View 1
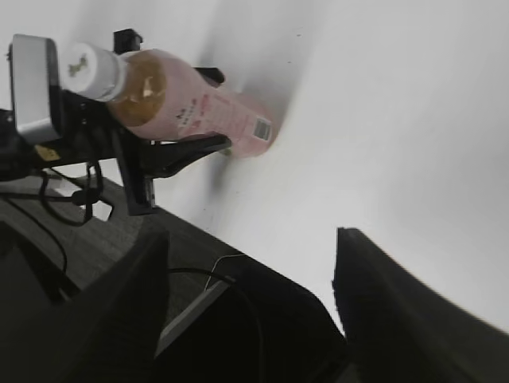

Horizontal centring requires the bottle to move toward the right.
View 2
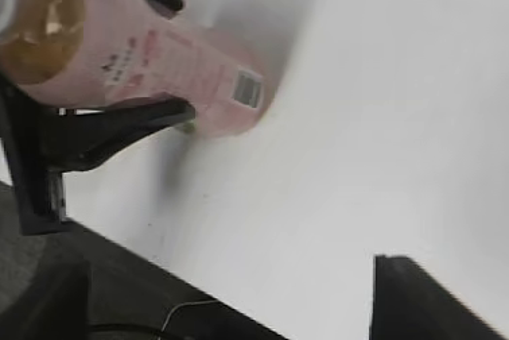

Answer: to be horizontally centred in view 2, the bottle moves right.
